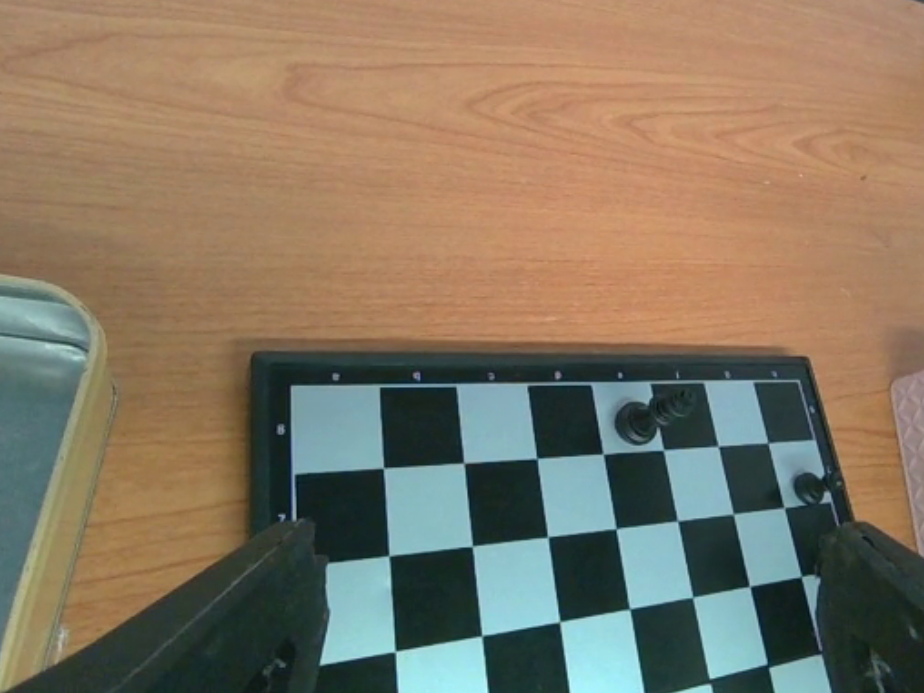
Aiming the end effector at the chessboard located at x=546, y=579 requires, in the camera image, a move down.
Depth-wise, along the approach, the chessboard lies in front of the fingers by 13.4 centimeters.
In this image, the metal tray located at x=50, y=384 sits on the gripper's left.
In this image, the black pawn located at x=639, y=421 sits on the gripper's right.
Along the gripper's pointing direction, the black pawn located at x=639, y=421 lies ahead of the fingertips by 19.0 centimeters.
